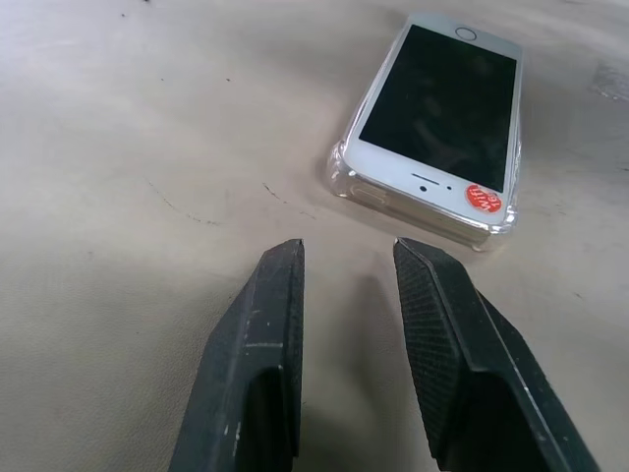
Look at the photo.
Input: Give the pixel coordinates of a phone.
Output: <438, 111>
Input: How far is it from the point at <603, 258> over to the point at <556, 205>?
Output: 24mm
